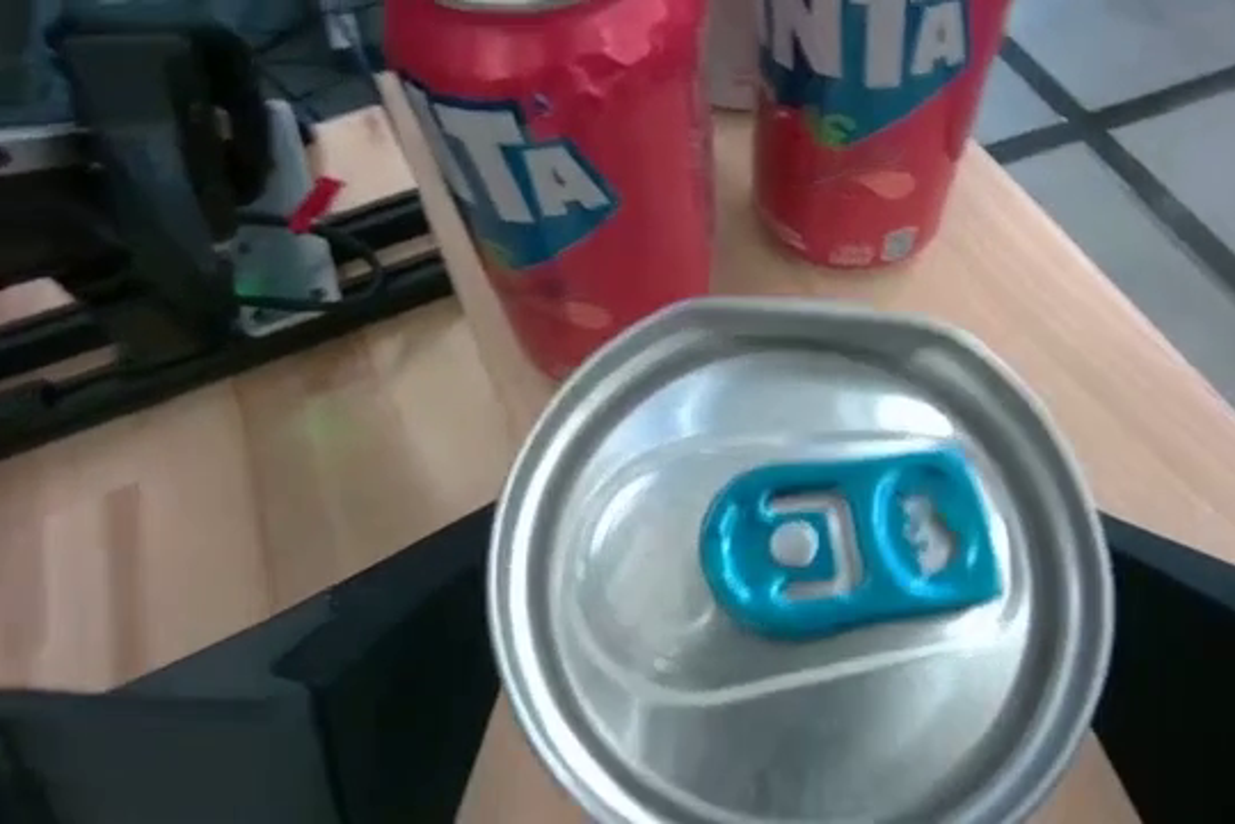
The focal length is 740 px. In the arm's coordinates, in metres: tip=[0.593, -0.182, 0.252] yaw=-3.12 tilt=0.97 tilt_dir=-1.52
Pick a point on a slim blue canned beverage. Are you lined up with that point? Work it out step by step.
Slim blue canned beverage: pixel (801, 591)
Going straight down, the gripper lands at: (789, 531)
Error right in the picture ≈ -0.002 m
Error up in the picture ≈ -0.024 m
Picture right, in the arm's axes = (cos(yaw), sin(yaw)) = (cos(-3.12), sin(-3.12)) = (-1.000, -0.022)
Picture up, in the arm's axes = (-sin(yaw), cos(yaw)) = (0.022, -1.000)
Move = error right × picture right + error up × picture up = -0.002 × (-1.000, -0.022) + (-0.024) × (0.022, -1.000) = (0.001, 0.024) m
Goal = tip + move = (0.593, -0.182) + (0.001, 0.024) = (0.594, -0.158) m
Length of the move = √(0.001² + 0.024²) = 0.024 m
Lined up (within 0.02 m)? 0.024 ≥ 0.02, so no
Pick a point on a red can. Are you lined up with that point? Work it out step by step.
Red can: pixel (872, 65)
Going straight down, the gripper lands at: (789, 531)
Error right in the picture ≈ 0.026 m
Error up in the picture ≈ 0.117 m
Picture right, in the arm's axes = (cos(yaw), sin(yaw)) = (cos(-3.12), sin(-3.12)) = (-1.000, -0.022)
Picture up, in the arm's axes = (-sin(yaw), cos(yaw)) = (0.022, -1.000)
Move = error right × picture right + error up × picture up = 0.026 × (-1.000, -0.022) + 0.117 × (0.022, -1.000) = (-0.023, -0.118) m
Goal = tip + move = (0.593, -0.182) + (-0.023, -0.118) = (0.570, -0.300) m
Length of the move = √((-0.023)² + (-0.118)²) = 0.120 m
Lined up (within 0.02 m)? 0.120 ≥ 0.02, so no
